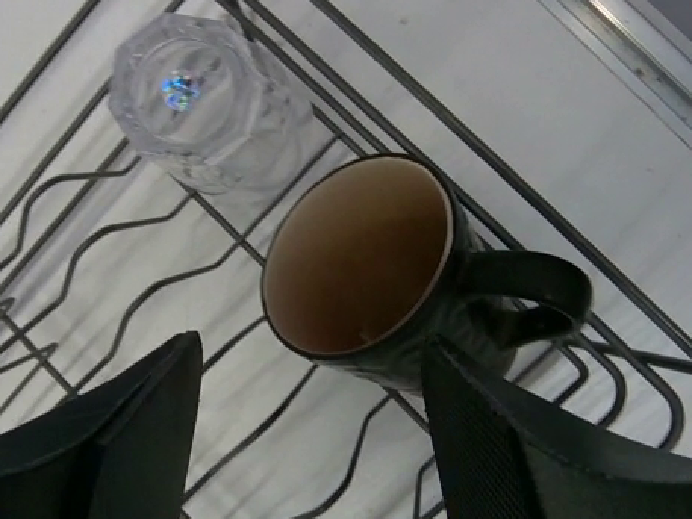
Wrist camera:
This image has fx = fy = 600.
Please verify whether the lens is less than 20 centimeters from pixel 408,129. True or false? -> false
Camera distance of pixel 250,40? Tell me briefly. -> The camera sees pixel 250,40 at a depth of 27.5 centimeters.
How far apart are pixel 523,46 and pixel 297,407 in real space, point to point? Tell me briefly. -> The distance of pixel 523,46 from pixel 297,407 is about 18.7 centimeters.
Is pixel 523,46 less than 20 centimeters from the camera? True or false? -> false
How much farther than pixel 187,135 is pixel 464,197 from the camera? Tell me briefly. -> Measured from the camera, pixel 464,197 sits behind pixel 187,135 by 6.7 centimeters.
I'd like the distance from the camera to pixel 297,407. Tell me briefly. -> Relative to the camera, pixel 297,407 sits at a depth of 27.2 centimeters.
